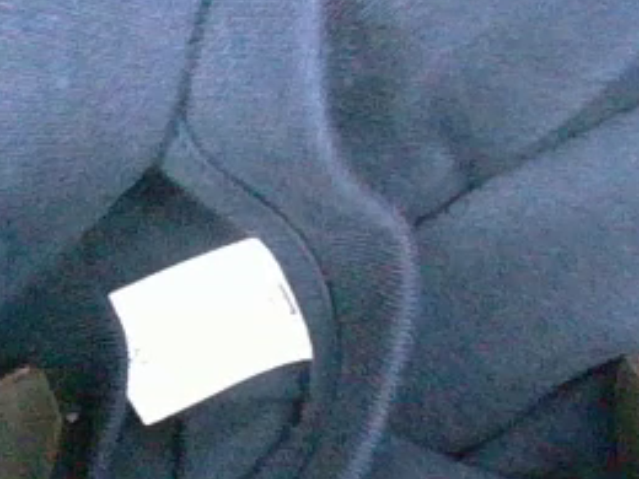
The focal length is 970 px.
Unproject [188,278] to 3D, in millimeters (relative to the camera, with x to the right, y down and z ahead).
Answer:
(-18, 5, 133)

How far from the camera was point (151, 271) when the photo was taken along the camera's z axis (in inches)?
5.24

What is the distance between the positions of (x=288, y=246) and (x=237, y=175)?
0.012m

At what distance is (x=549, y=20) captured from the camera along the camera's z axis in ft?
0.406

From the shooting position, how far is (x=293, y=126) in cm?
11.7

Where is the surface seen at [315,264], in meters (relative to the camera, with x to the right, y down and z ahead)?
(0.000, 0.003, 0.128)

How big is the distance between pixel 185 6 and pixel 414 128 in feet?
0.124

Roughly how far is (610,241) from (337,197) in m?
0.040

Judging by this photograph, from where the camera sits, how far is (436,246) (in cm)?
13.6

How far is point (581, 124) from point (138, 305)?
0.067 metres

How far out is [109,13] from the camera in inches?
4.22

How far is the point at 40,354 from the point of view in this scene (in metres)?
0.136

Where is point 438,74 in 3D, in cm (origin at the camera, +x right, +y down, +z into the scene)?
(1.6, -2.2, 12.8)

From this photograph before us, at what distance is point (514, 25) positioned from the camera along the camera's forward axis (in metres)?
0.124

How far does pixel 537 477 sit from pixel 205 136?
6.9 centimetres

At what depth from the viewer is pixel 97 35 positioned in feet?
0.353

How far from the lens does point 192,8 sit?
0.109 metres

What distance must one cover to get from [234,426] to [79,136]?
0.047 metres
